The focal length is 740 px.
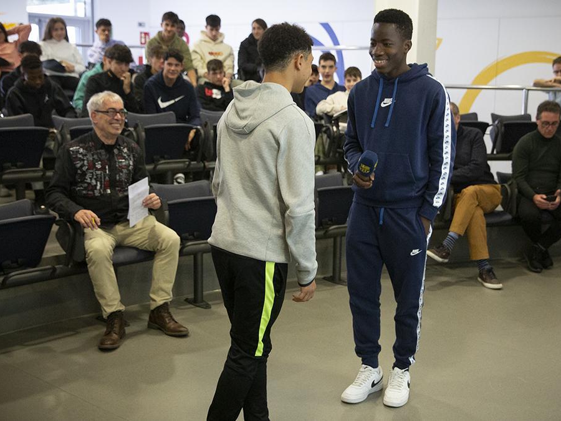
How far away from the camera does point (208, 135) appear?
528 centimetres

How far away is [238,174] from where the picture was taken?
2299 mm

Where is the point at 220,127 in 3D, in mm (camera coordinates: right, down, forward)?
(-196, -270, 2402)

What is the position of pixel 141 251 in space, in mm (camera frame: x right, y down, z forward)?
(-778, 227, 4114)

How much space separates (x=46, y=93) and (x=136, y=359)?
2.67m

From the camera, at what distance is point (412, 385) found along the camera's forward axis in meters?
3.40

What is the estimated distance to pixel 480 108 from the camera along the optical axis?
9621mm

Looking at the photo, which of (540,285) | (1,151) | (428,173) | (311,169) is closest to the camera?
(311,169)

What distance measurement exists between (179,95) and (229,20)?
20.4 ft

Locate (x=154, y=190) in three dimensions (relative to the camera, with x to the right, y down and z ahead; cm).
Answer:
(-76, -12, 443)

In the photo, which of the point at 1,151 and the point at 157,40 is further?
the point at 157,40

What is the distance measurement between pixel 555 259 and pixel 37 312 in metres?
4.02

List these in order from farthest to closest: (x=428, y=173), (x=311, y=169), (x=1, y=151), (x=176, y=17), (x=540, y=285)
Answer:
(x=176, y=17) → (x=540, y=285) → (x=1, y=151) → (x=428, y=173) → (x=311, y=169)

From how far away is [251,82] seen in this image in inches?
92.8

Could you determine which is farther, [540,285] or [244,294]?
[540,285]

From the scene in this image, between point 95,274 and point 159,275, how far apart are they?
37 centimetres

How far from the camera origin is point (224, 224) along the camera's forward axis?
2325mm

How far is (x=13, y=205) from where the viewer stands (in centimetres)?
391

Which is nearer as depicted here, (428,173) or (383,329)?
(428,173)

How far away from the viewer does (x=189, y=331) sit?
4.06 m

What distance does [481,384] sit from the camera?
11.3 feet

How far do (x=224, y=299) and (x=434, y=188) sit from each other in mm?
1001

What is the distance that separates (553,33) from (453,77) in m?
1.33
